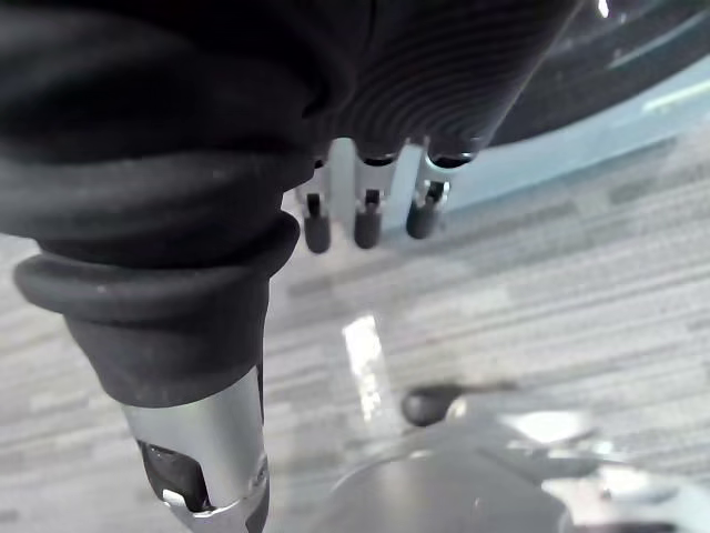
The real-world distance between pixel [485, 130] and pixel [480, 89] is approximately 2.3 cm.
From the viewpoint of this photo, pixel [554, 260] is 55.7 cm away.
From the viewpoint of this photo, pixel [485, 130] is 9.2 cm away.
Looking at pixel [498, 101] and pixel [492, 234], the camera sits closer to pixel [498, 101].
